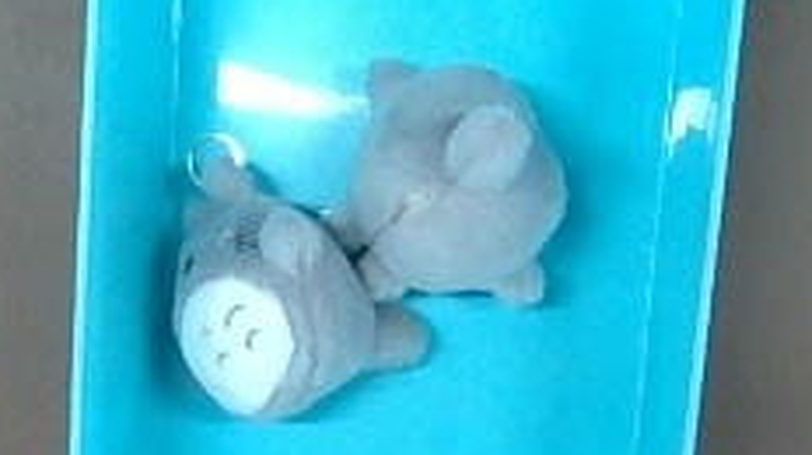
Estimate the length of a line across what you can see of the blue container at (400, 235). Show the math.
Physical size ≈ 24.4 cm
Edges: (80, 217), (716, 254)
Size in the image = √((716 − 80)² + (254 − 217)²) = 637 px
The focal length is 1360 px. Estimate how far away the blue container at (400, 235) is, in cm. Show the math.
Distance from the camera = focal length × physical size / size in the image = 1360 × 24.4 / 637 = 52.1 cm
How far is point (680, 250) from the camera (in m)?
0.555
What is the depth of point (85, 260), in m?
0.521
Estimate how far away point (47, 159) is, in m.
0.611
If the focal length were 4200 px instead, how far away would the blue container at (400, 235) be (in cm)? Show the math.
Distance from the camera = focal length × physical size / size in the image = 4200 × 24.4 / 637 = 160.9 cm
